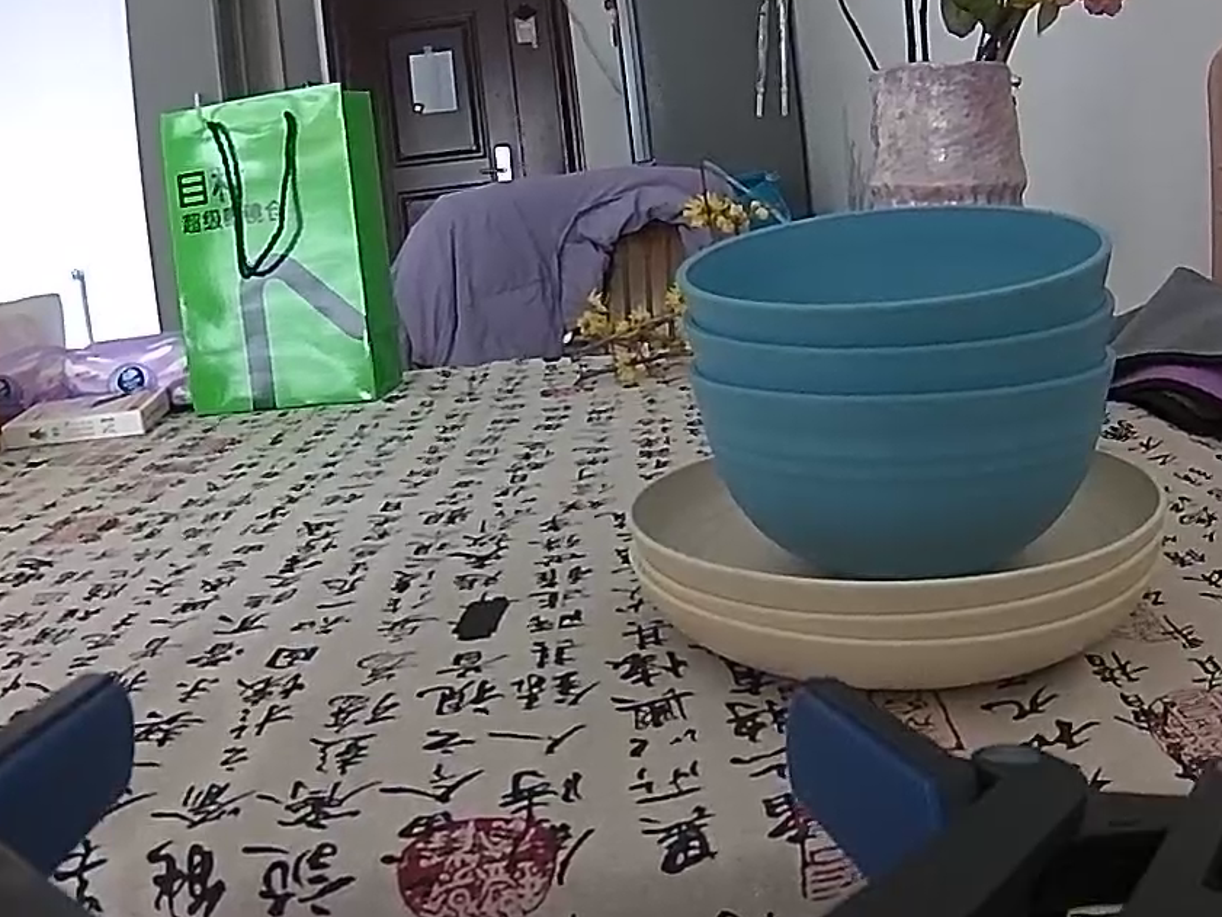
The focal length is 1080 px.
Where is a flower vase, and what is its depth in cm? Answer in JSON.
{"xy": [940, 116], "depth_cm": 77.8}
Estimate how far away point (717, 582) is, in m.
0.317
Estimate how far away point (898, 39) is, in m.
2.089
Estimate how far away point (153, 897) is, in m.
0.263
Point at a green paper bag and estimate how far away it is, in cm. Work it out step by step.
Pixel: (279, 228)
Endpoints: (175, 262), (386, 237)
Apparent size = √((386 − 175)² + (262 − 237)²) = 212 px
Real size ≈ 19.0 cm
Distance from the camera = focal length × real size ÷ apparent size = 1080 × 19.0 ÷ 212 = 96.8 cm
